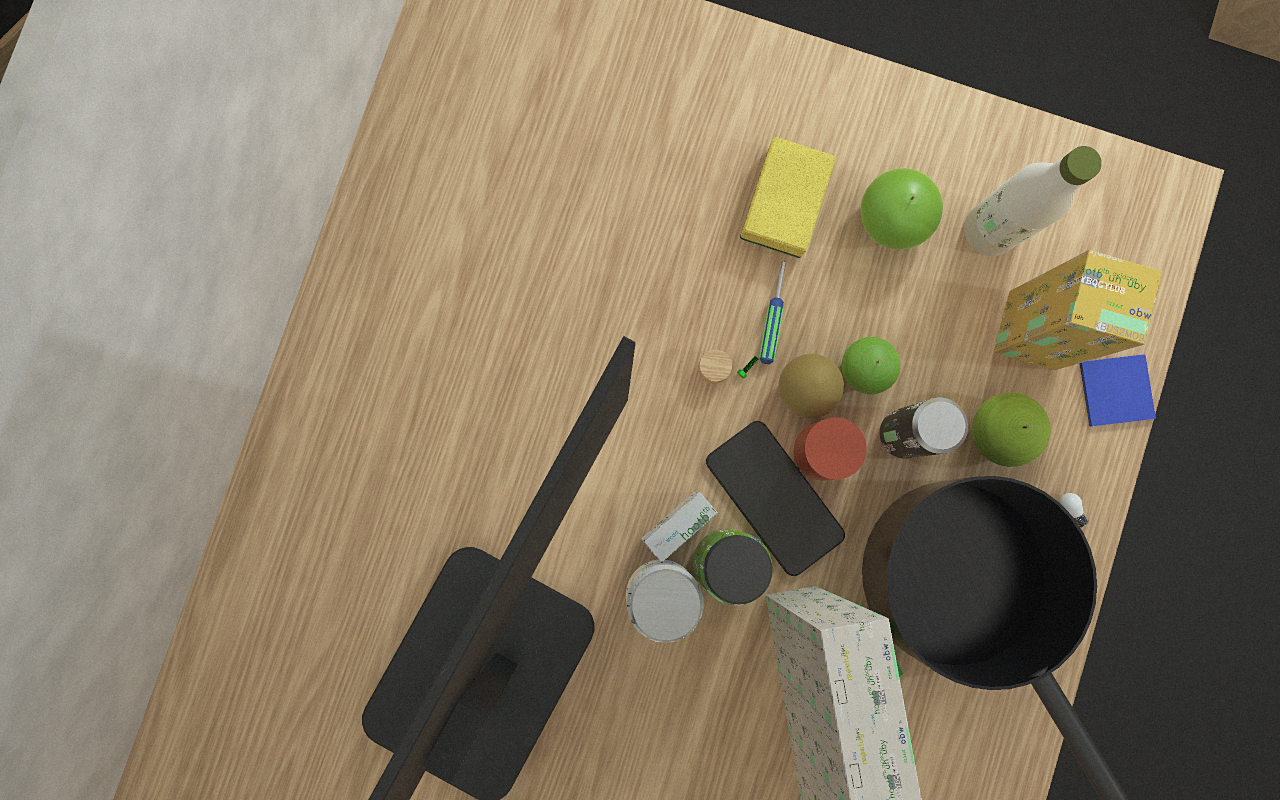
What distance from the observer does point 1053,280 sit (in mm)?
1030

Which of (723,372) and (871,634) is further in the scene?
(723,372)

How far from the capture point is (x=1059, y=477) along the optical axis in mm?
1139

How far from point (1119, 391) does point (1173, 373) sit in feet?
3.282

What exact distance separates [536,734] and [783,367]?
458 mm

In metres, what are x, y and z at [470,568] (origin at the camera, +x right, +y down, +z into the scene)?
(-0.174, 0.173, 1.107)

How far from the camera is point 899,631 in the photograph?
1007 millimetres

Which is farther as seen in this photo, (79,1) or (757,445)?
(757,445)

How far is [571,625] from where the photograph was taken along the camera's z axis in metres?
1.104

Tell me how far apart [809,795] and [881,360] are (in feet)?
1.415

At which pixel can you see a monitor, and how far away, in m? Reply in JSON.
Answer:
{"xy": [522, 647], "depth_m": 1.101}

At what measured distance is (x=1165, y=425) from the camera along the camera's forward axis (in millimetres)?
2005

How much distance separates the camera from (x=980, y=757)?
1.111m

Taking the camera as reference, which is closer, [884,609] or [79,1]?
[79,1]

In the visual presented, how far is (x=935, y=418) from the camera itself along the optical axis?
1.007 meters

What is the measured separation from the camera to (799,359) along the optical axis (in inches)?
43.08

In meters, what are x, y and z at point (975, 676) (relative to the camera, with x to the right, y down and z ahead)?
(0.329, 0.271, 1.054)

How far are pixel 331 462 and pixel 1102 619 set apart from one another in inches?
58.38
